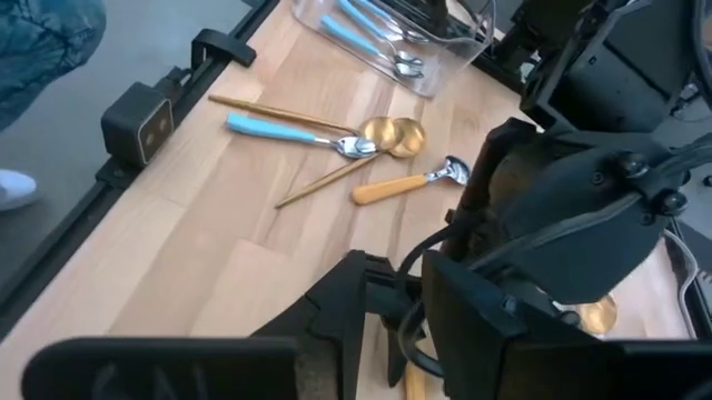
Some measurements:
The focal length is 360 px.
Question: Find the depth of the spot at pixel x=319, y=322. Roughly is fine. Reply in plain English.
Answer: Its depth is about 6 cm.

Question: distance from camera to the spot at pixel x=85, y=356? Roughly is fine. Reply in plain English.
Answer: It's 3 cm away.

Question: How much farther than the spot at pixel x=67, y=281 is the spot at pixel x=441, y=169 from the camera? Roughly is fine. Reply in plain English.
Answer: Estimated 20 cm.

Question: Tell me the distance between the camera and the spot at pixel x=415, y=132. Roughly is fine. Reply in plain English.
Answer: Roughly 41 cm from the viewpoint.

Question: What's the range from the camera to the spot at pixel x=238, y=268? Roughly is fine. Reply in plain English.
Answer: About 28 cm.

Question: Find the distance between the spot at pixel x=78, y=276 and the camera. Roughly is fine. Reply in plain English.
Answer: The spot at pixel x=78, y=276 sits about 24 cm away.

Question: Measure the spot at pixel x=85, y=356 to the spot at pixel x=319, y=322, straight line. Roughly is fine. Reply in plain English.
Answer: That's roughly 3 cm.

